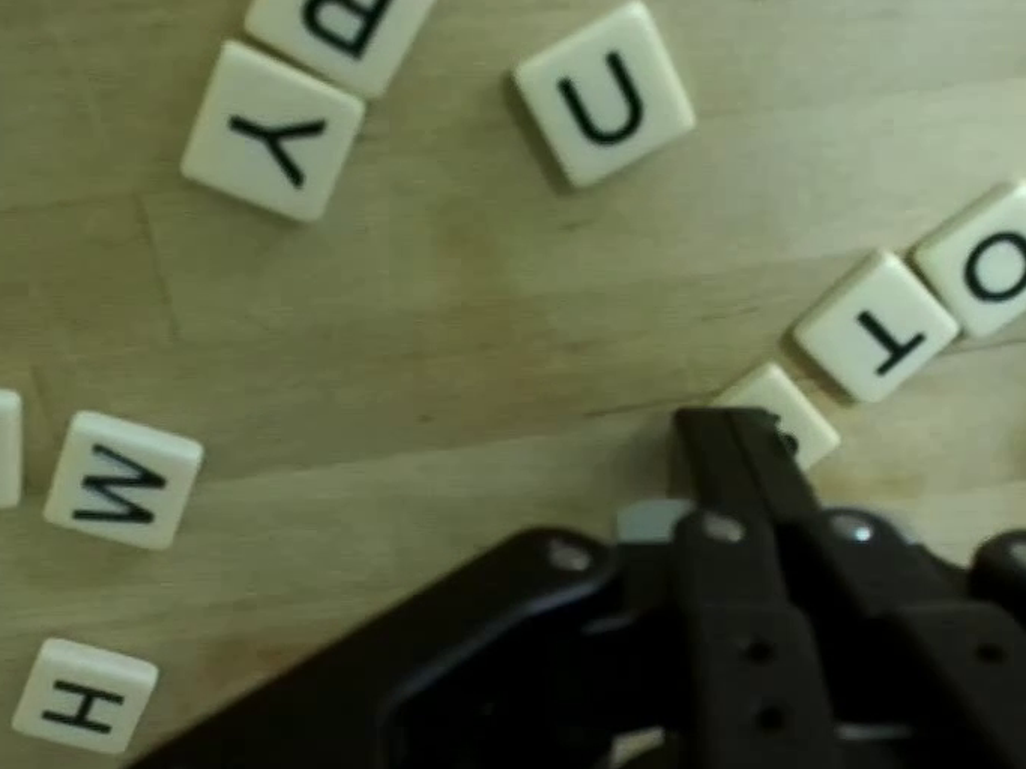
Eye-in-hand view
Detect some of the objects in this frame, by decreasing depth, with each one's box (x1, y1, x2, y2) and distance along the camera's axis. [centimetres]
1. white letter tile: [12, 638, 159, 754], 18.0 cm
2. white letter tile: [793, 251, 960, 403], 16.6 cm
3. white letter tile: [44, 412, 203, 550], 16.2 cm
4. white letter tile: [514, 0, 696, 188], 14.4 cm
5. white letter tile: [180, 41, 365, 222], 14.0 cm

